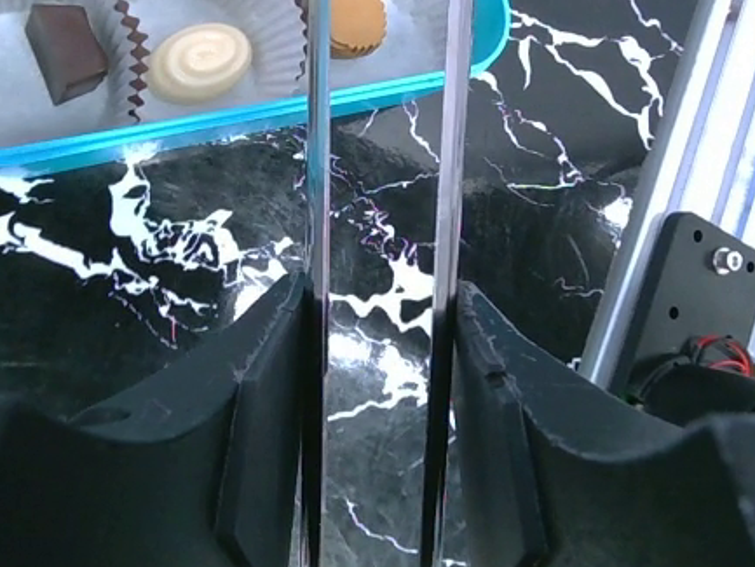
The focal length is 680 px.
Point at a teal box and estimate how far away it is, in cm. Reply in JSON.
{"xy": [44, 157], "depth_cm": 18.4}
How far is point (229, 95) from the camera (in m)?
0.244
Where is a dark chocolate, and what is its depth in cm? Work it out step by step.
Position in the image: (70, 58)
Edge pixels: (49, 4), (85, 93)
Size in the image = sqrt((85 - 49)^2 + (93 - 4)^2) = 96 px
Physical size ≈ 2.9 cm
Depth = focal length * physical size / size in the image = 680 * 2.9 / 96 = 20.5 cm
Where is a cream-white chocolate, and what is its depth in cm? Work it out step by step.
Position in the image: (203, 61)
Edge pixels: (150, 87), (247, 39)
Size in the image = sqrt((247 - 150)^2 + (87 - 39)^2) = 108 px
Physical size ≈ 3.8 cm
Depth = focal length * physical size / size in the image = 680 * 3.8 / 108 = 23.9 cm
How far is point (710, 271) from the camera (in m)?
0.336
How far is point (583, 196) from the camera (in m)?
0.319
